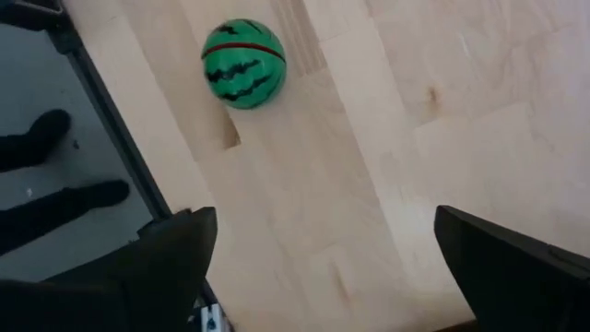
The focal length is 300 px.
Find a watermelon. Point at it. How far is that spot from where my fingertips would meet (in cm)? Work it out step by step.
Where the fingertips would meet: at (324, 218), depth ≈ 10.9 cm
Watermelon: at (243, 64), depth ≈ 19.3 cm
Ahead = object depth - fingertip depth = 19.3 - 10.9 = 8.4 cm
Right of the fingertips ≈ -4.4 cm
Down from the fingertips ≈ -8.6 cm
Total distance = sqrt(ahead^2 + right^2 + down^2) = sqrt(8.4^2 + (-4.4)^2 + (-8.6)^2) = 12.8 cm
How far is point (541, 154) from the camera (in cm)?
26.1
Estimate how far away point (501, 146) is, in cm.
26.0
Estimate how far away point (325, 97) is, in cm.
25.5
